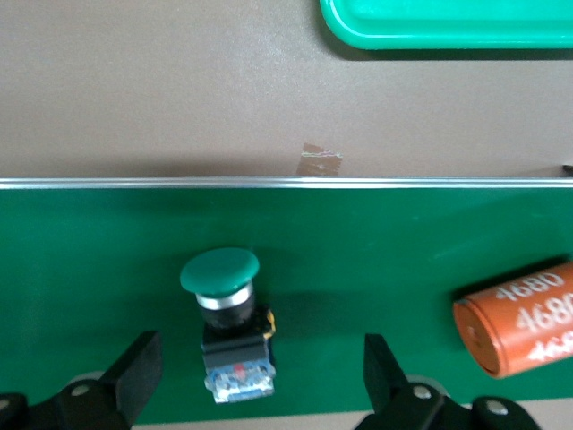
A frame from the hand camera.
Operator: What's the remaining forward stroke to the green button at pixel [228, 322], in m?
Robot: ~0.008 m
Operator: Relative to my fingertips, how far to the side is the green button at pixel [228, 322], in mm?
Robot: left: 19 mm
